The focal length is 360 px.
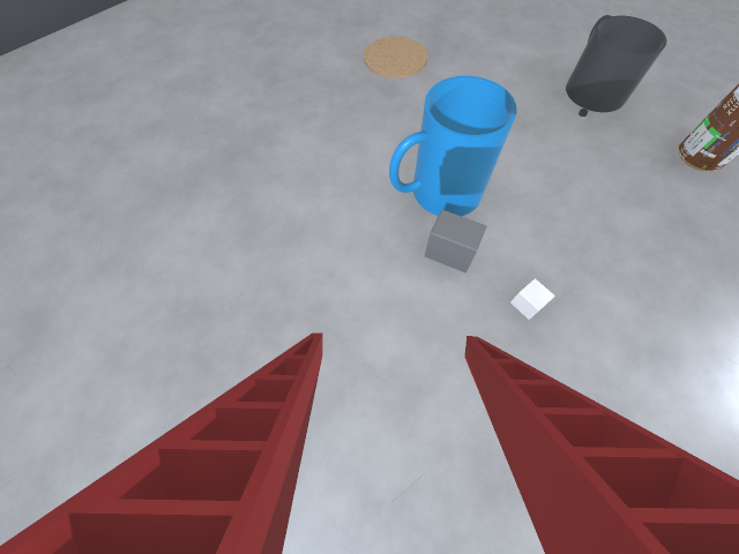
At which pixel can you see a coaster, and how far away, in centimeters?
(395, 57), 53.8 centimeters

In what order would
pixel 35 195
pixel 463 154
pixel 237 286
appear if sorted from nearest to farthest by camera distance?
pixel 463 154, pixel 237 286, pixel 35 195

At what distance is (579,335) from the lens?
0.346 meters

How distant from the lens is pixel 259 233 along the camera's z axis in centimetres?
40.4

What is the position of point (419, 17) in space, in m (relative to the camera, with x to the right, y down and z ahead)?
(0.082, -0.424, 0.590)

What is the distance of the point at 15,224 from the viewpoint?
16.29 inches

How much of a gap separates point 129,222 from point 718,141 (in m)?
0.669

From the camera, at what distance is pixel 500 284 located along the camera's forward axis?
37.1cm

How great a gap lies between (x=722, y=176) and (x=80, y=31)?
3.106ft

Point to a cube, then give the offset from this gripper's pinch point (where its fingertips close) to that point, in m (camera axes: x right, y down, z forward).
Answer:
[532, 299], offset (0.145, -0.002, 0.215)

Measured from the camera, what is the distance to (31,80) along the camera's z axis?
0.531m

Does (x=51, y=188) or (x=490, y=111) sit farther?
(x=51, y=188)

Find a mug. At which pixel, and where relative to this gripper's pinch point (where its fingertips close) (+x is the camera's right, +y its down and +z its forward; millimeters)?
[453,155], offset (68, -135, 207)

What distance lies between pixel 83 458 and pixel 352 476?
22.7cm

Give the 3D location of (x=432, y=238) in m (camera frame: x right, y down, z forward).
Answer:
(0.061, -0.038, 0.351)

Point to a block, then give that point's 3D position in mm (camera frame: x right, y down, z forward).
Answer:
[454,240], at (80, -34, 341)

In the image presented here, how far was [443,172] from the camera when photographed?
352mm

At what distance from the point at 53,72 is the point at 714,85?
3.138ft

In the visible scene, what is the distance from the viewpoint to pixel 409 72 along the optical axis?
522 mm

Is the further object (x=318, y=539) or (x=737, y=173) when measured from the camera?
(x=737, y=173)

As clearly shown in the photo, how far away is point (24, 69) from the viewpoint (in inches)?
21.34
